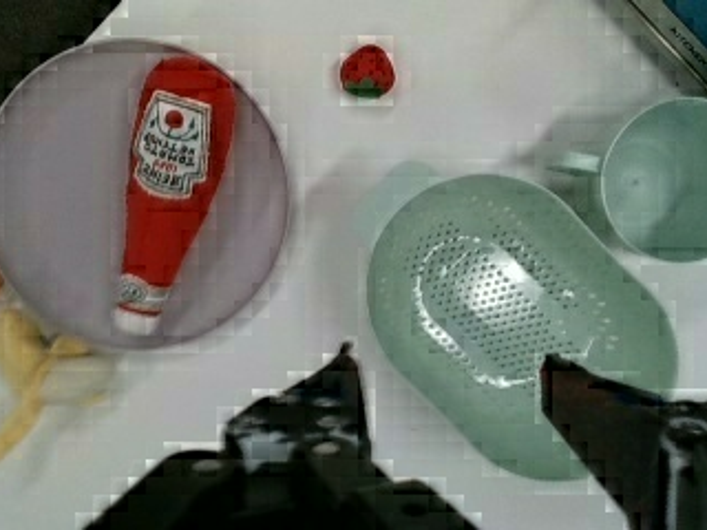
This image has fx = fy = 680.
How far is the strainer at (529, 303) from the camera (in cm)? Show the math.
Real size ~ 17.4 cm
Edge pixels: (432, 400), (595, 238)
Size in pixels = sqrt((595 - 432)**2 + (400 - 238)**2) = 230 px
Distance = focal length * real size / size in pixels = 680 * 17.4 / 230 = 51.4 cm
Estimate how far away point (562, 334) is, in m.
0.535
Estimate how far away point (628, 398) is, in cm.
14.2
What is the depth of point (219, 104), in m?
0.533
